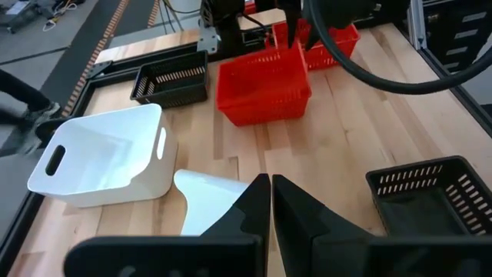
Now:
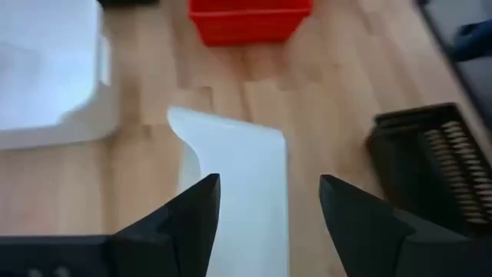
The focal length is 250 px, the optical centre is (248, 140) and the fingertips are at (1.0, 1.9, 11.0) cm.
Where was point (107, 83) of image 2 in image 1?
[159, 157]
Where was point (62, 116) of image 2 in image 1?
[131, 180]
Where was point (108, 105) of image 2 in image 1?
[161, 173]
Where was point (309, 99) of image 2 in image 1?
[318, 161]
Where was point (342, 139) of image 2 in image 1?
[351, 194]
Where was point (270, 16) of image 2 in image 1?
[279, 101]
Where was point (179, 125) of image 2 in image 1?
[183, 181]
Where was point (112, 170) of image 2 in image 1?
[161, 221]
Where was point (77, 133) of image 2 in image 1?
[139, 192]
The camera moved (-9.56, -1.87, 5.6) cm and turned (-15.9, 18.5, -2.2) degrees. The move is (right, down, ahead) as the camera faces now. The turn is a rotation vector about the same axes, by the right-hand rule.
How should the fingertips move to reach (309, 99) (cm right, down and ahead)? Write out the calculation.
In image 1: (318, 161)
Lens distortion: small
Corrected for the turn = (318, 161) rotated by (15.9, -18.5, 2.2) degrees = (236, 92)
Shift in x = 236 - 309 = -73 px
Pixels from centre = 236 - 248 = -12 px
Depth = (focal length * move right - pixels from centre * move ahead) / shift = (250 * (-9.56) - (-12) * 5.6) / (-73) = (-2390 - (-67.2)) / (-73) = -2322.8 / (-73) = 31.8 cm
Right of the camera = (x - centre x) * depth / focal length = (309 - 248) * 31.8 / 250 = 7.8 cm
Down from the camera = (y - centre y) * depth / focal length = (99 - 140) * 31.8 / 250 = -5.2 cm
From the fingertips = (right, down, depth) - fingertips = (7.8, -5.2, 31.8) - (1.0, 1.9, 11.0) = (6.8, -7.1, 20.8) cm
Between the fingers? no
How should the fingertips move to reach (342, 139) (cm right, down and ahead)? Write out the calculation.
In image 1: (351, 194)
Lens distortion: small
Corrected for the turn = (351, 194) rotated by (15.9, -18.5, 2.2) degrees = (263, 124)
Shift in x = 263 - 342 = -79 px
Pixels from centre = 263 - 248 = 15 px
Depth = (focal length * move right - pixels from centre * move ahead) / shift = (250 * (-9.56) - 15 * 5.6) / (-79) = (-2390 - 84) / (-79) = -2474 / (-79) = 31.3 cm
Right of the camera: about 11.9 cm
Down from the camera: about -0.2 cm
From the fingertips = (right, down, depth) - fingertips = (11.9, -0.2, 31.3) - (1.0, 1.9, 11.0) = (10.9, -2.1, 20.3) cm
Between the fingers? no
